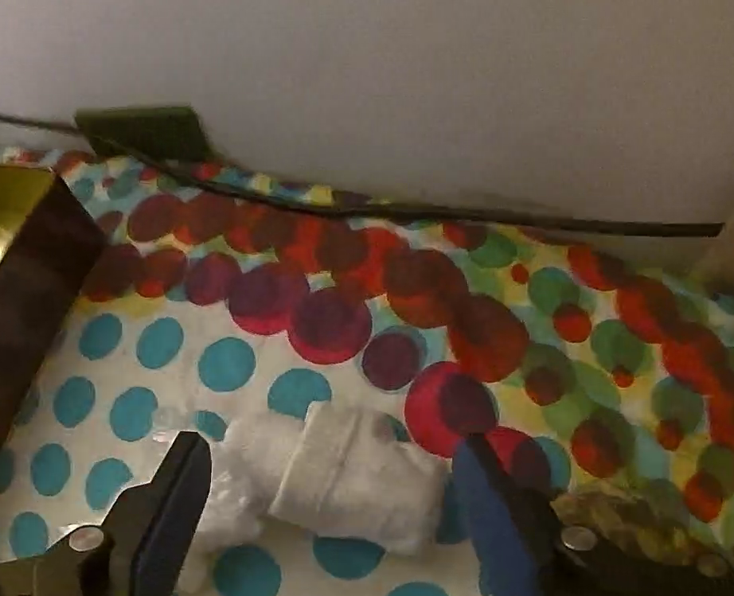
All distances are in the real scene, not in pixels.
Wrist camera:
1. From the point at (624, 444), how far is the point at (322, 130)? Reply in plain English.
distance from the point at (624, 444) to the point at (322, 130) is roughly 0.181 metres
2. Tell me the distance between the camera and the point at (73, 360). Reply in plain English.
Relative to the camera, the point at (73, 360) sits at a depth of 0.202 metres.
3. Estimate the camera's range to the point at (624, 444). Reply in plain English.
From the viewpoint of this photo, the point at (624, 444) is 0.153 metres away.
